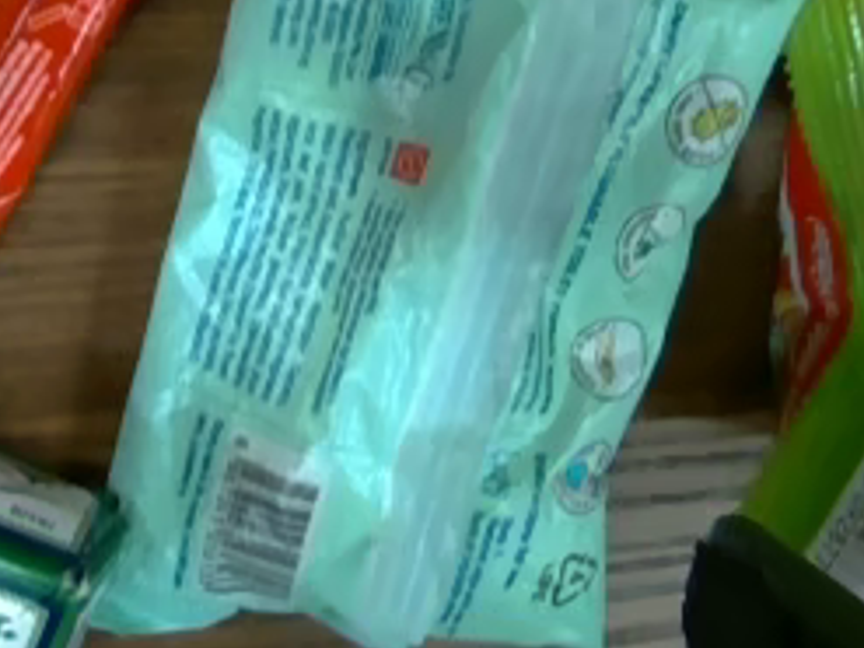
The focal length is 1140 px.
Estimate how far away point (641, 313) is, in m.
0.164
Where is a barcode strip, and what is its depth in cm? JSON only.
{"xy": [264, 506], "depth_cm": 15.9}
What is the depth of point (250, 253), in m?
0.158
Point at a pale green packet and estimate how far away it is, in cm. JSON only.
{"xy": [512, 19], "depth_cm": 14.5}
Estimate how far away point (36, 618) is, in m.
0.144
